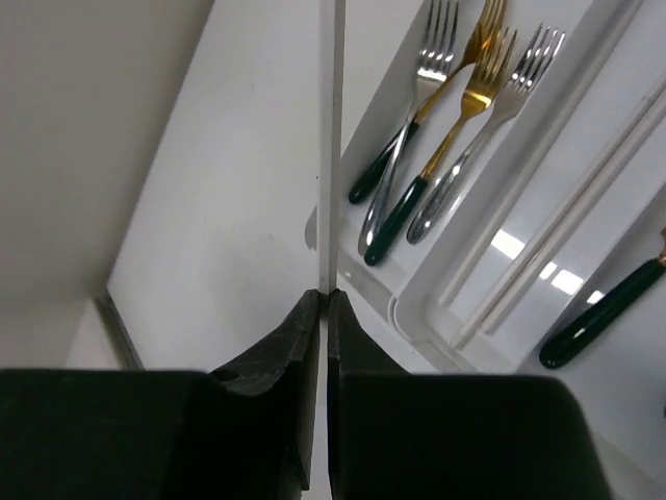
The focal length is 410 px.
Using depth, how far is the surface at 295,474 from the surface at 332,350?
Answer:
1.0 inches
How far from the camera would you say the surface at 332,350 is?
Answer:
3.6 inches
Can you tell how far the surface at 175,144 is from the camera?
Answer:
21.9 inches
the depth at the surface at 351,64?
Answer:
14.6 inches
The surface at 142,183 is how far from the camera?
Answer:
24.5 inches
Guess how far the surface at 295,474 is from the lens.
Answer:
2.9 inches
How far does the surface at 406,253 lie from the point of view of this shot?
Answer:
12.5 inches
